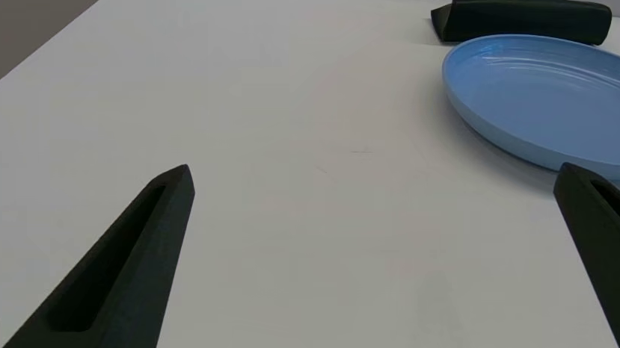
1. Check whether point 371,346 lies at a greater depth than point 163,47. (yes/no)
No
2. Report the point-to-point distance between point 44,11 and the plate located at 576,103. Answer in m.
Around 0.63 meters
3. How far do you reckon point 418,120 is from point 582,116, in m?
Around 0.14 meters
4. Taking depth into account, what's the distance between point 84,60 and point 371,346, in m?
Around 0.34 meters
